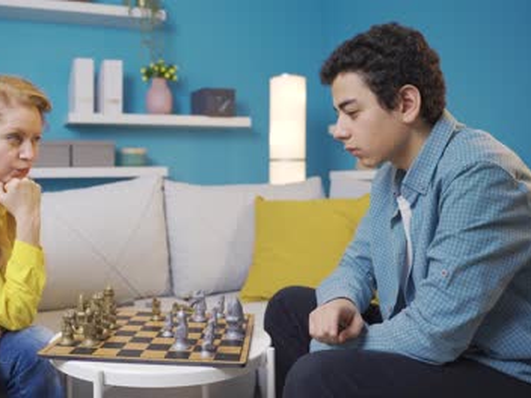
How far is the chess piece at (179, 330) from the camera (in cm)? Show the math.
Edge pixels: (184, 313), (178, 351)
Real size ≈ 8.6 cm
Apparent size = √((184 − 178)² + (351 − 313)²) = 38 px
Focal length ≈ 600 px
Depth = focal length × real size ÷ apparent size = 600 × 8.6 ÷ 38 = 135.8 cm
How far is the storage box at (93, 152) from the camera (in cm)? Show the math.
Edge pixels: (71, 153), (115, 153)
Real size ≈ 21.4 cm
Apparent size = 115 − 71 = 44 px
Depth = focal length × real size ÷ apparent size = 600 × 21.4 ÷ 44 = 291.8 cm
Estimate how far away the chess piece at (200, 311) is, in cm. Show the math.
Edge pixels: (200, 298), (198, 322)
Real size ≈ 6.5 cm
Apparent size = √((200 − 198)² + (322 − 298)²) = 24 px
Depth = focal length × real size ÷ apparent size = 600 × 6.5 ÷ 24 = 162.5 cm
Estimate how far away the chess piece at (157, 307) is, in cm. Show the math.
Edge pixels: (156, 297), (156, 320)
Real size ≈ 6.3 cm
Apparent size = 320 − 297 = 23 px
Depth = focal length × real size ÷ apparent size = 600 × 6.3 ÷ 23 = 164.3 cm
